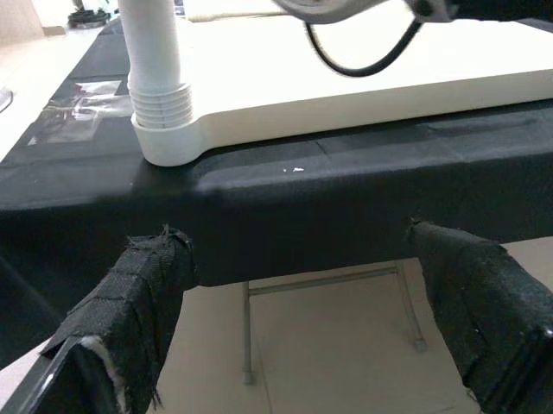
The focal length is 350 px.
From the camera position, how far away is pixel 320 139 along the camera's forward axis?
0.324 meters

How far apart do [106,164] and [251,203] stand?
13.2 centimetres

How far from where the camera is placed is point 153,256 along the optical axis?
0.266ft

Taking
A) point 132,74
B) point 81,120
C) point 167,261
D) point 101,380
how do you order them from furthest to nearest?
point 81,120 → point 132,74 → point 167,261 → point 101,380

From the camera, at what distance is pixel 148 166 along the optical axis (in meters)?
0.299

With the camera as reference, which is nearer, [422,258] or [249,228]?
[422,258]

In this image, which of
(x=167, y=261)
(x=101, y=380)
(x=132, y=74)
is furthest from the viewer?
(x=132, y=74)

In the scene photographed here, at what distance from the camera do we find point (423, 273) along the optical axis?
99 millimetres

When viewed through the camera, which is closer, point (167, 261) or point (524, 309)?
point (524, 309)

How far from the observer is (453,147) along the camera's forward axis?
300 mm

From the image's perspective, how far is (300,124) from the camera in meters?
0.321

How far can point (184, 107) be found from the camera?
282 millimetres

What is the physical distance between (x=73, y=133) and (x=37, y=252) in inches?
5.17

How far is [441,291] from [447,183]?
225 mm

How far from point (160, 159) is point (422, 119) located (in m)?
0.248

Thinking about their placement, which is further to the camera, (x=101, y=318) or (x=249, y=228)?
(x=249, y=228)

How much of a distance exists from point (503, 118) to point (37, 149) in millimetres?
437

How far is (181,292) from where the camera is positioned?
0.094m

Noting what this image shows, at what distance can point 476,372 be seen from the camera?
7.3 cm

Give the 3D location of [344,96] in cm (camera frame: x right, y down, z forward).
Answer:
(6.0, -10.1, 31.3)

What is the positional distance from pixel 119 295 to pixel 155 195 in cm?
21.3

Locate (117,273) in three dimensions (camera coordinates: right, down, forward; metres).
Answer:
(-0.033, 0.013, 0.074)

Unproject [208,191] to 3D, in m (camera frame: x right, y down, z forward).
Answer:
(-0.053, -0.014, 0.273)
